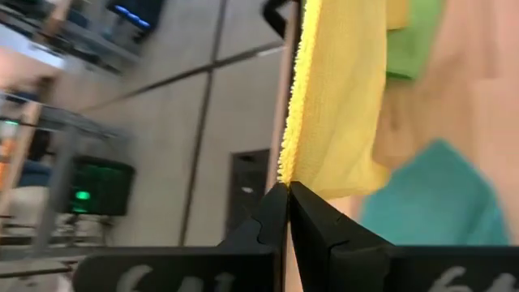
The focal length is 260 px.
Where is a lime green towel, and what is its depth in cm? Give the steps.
Pixel: (409, 40)
Opposite edges: (391, 30), (432, 43)
Apparent size = √((432 − 391)² + (43 − 30)²) = 43 px
Actual size ≈ 5.2 cm
Depth = focal length × actual size ÷ apparent size = 260 × 5.2 ÷ 43 = 31.4 cm
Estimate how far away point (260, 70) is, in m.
1.707
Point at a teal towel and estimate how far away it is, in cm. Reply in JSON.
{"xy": [435, 208], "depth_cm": 28.6}
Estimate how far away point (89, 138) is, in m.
2.911
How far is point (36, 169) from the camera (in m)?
2.466
